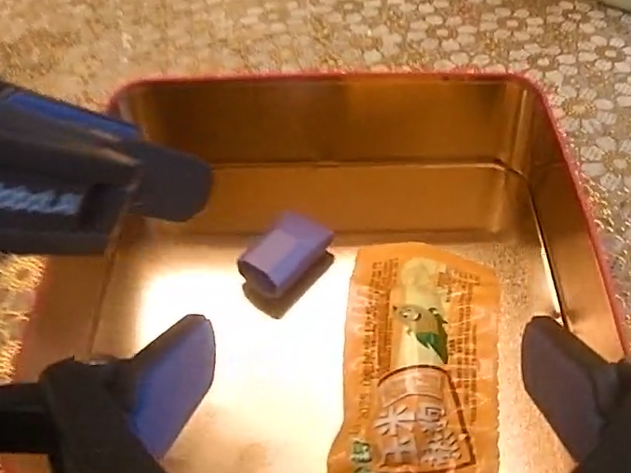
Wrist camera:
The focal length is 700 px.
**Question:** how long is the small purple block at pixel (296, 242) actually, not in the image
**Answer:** 3.7 cm

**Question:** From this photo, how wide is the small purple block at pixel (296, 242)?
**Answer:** 2.3 cm

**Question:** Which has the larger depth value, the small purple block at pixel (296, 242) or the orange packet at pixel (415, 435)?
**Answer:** the small purple block

